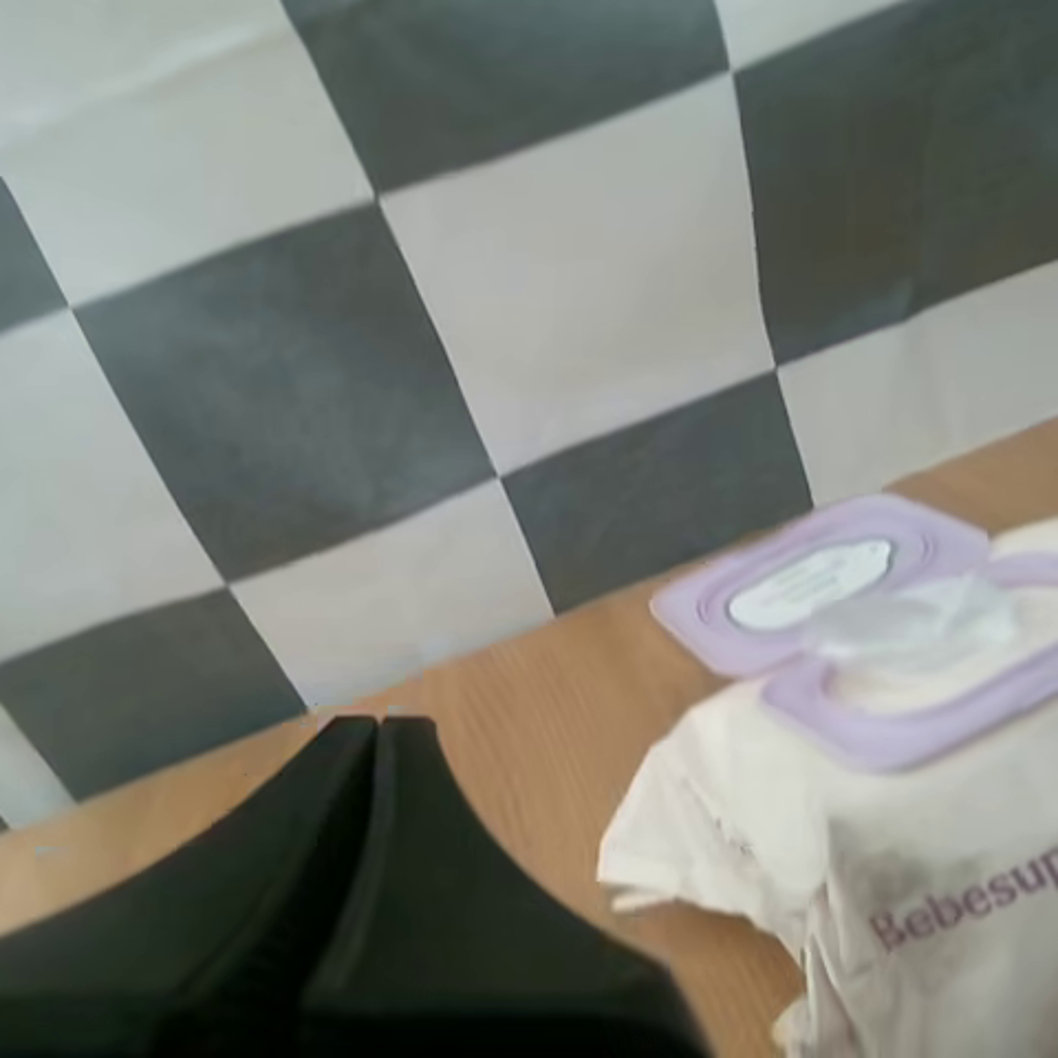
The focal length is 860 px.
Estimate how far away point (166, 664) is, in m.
0.48
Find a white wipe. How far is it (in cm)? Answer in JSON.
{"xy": [966, 904], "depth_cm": 20.0}
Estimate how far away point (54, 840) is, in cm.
48.5
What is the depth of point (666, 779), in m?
0.28
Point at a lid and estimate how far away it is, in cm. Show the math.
Pixel: (739, 611)
Edges: (684, 643), (945, 515)
Span in pixels = √((945 - 684)² + (643 - 515)²) = 291 px
True span ≈ 11.0 cm
Distance from the camera = focal length × true span / span in pixels = 860 × 11.0 / 291 = 32.5 cm
